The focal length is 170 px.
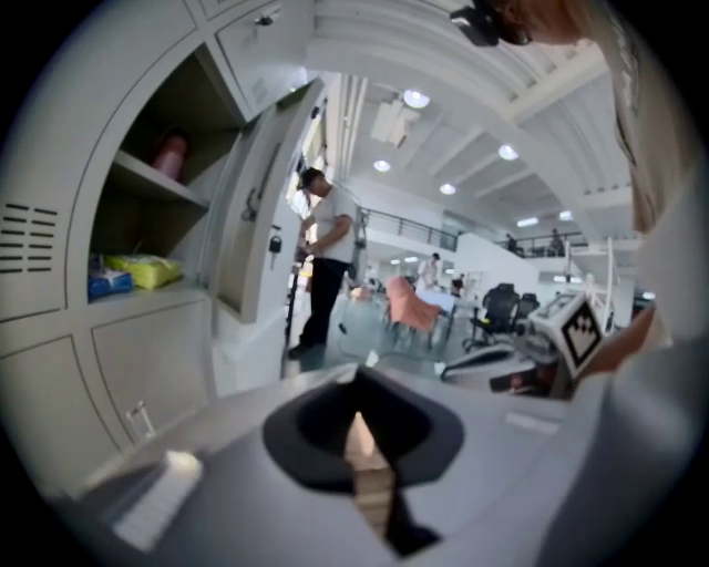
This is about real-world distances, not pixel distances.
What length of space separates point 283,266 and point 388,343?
5.729 ft

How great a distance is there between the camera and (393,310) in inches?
85.55

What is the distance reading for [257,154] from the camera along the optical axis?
0.219 m

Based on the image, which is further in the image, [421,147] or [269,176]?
[421,147]

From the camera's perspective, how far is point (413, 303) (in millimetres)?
2034

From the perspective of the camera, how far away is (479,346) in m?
2.220

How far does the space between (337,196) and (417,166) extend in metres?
5.279

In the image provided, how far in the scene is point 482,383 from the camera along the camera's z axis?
0.447 feet

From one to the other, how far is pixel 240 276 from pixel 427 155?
5949mm

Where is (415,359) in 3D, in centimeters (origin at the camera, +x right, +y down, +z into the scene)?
(67.3, 85.6, 173.9)

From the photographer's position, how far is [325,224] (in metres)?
1.327

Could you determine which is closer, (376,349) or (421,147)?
(376,349)

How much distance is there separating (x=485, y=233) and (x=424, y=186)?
3.137 m

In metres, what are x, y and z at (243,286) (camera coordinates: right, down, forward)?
(-0.149, 0.003, 0.193)

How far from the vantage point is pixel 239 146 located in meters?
0.284

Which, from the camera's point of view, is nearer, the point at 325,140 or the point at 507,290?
the point at 507,290

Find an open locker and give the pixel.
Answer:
[155, 239]

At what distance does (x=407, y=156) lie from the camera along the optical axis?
442.3cm
